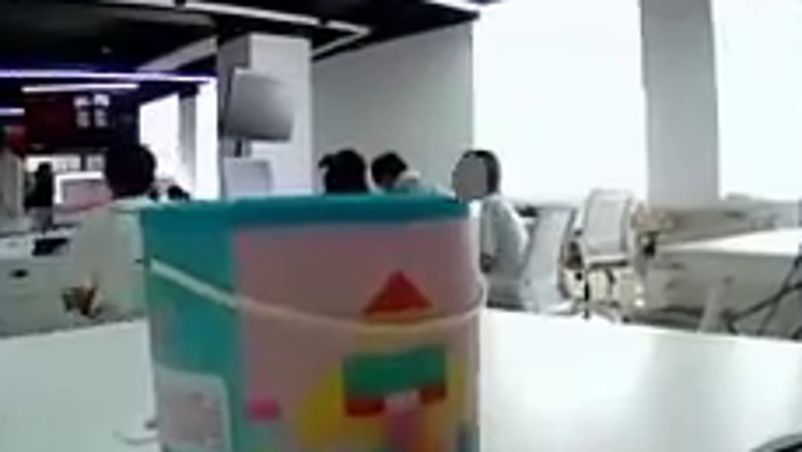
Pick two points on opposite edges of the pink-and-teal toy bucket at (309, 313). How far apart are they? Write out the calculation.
Physical size ≈ 17.0 cm
Edges: (155, 390), (474, 390)
Size in the image = 474 - 155 = 319 px
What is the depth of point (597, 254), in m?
4.576
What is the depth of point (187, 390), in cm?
36.6
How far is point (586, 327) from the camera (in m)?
1.045
